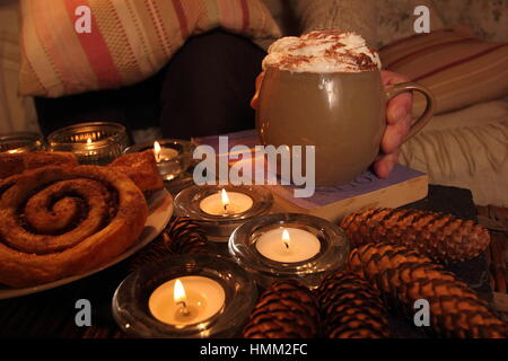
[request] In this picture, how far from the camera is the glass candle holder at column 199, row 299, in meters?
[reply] 0.373 meters
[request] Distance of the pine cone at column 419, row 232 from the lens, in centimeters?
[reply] 41.7 centimeters
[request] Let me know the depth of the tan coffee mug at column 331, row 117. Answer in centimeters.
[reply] 45.4 centimeters
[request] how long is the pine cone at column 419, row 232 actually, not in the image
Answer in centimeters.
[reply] 9.0 centimeters
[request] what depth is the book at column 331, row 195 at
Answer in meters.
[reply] 0.471 meters
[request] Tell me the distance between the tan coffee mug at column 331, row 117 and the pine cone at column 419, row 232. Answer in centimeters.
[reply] 9.6 centimeters
